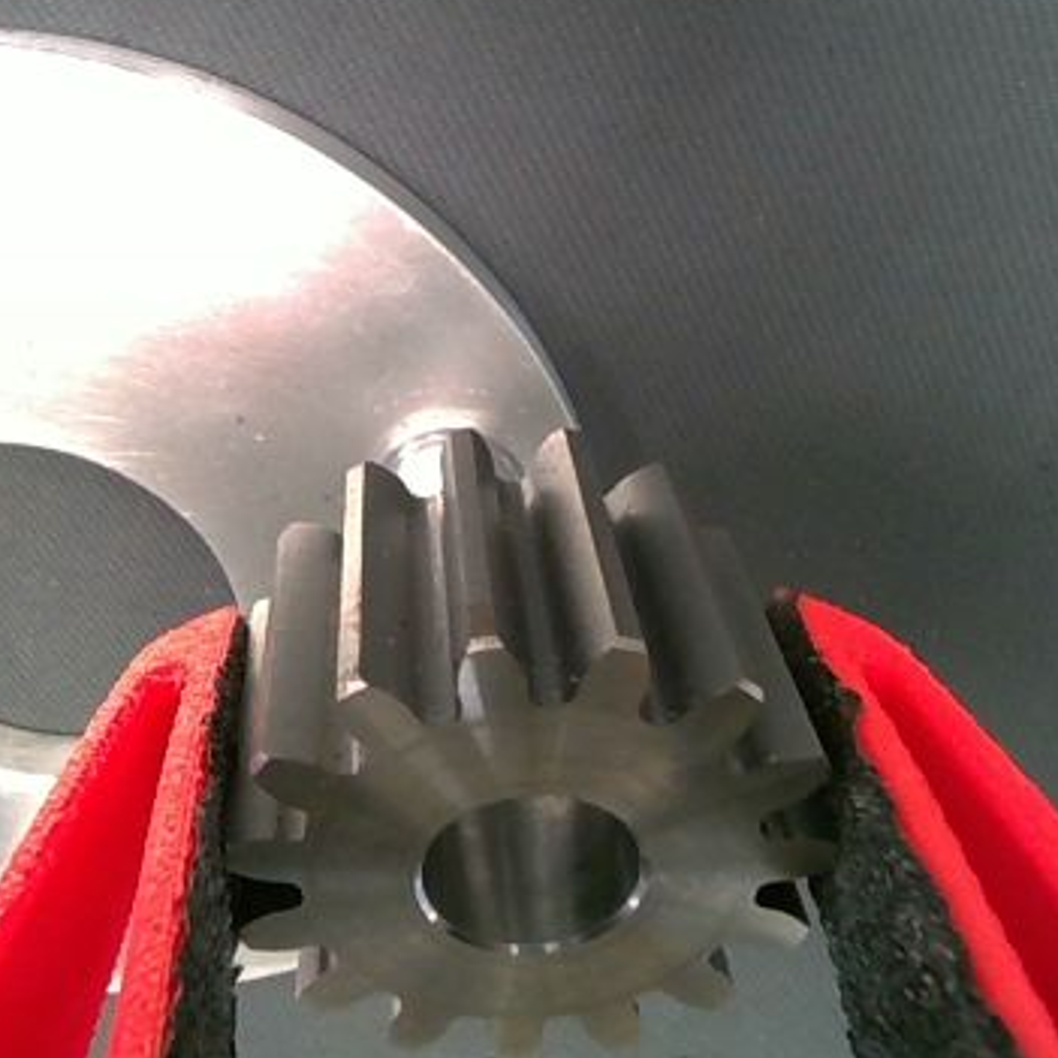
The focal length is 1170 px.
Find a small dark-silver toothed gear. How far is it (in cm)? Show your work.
Location: (501, 779)
Opposite edges: (248, 738), (821, 755)
Span in pixels = sqrt((821 - 248)^2 + (755 - 738)^2) = 573 px
Actual span: about 3.7 cm
Depth = focal length * actual span / span in pixels = 1170 * 3.7 / 573 = 7.6 cm
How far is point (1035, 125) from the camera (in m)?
0.115
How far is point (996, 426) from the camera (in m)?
0.131
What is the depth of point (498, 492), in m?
0.094
